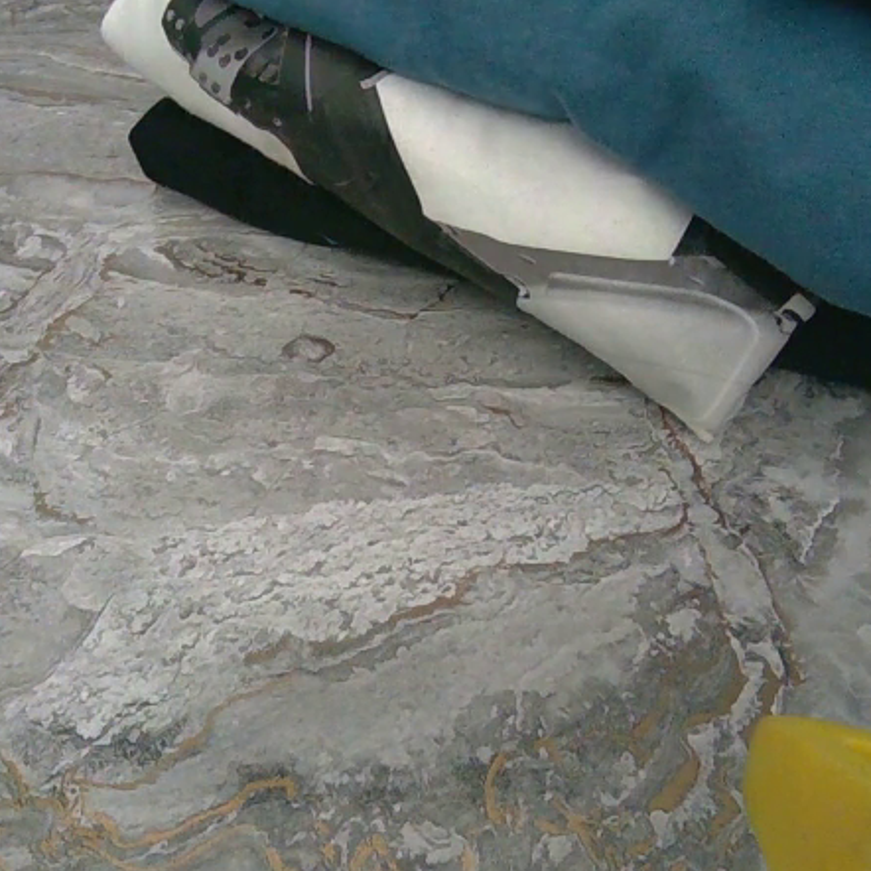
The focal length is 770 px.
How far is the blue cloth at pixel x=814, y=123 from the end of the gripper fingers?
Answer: approximately 14.5 centimetres
